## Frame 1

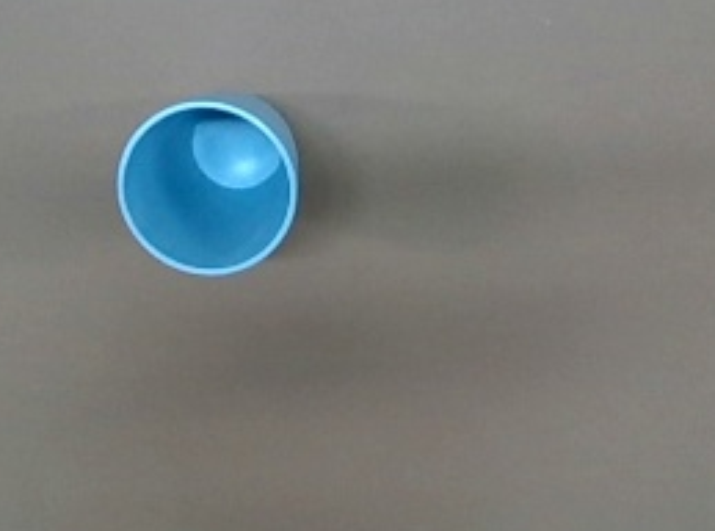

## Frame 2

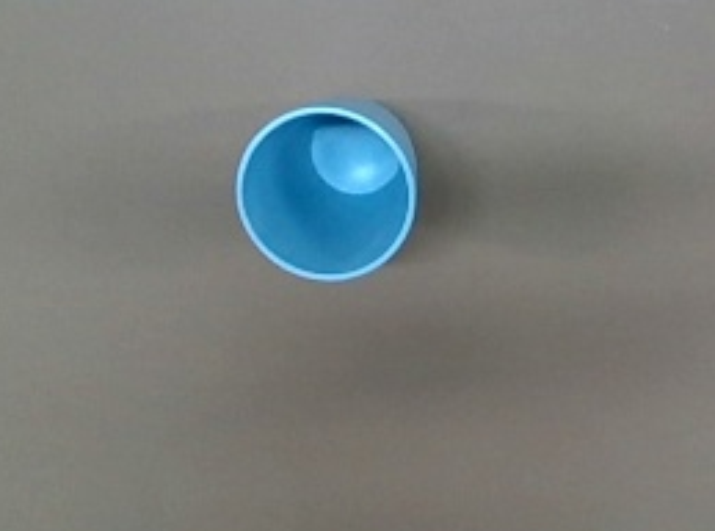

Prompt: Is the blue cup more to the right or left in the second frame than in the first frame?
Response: Right

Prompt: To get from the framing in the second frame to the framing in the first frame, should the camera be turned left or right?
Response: Right

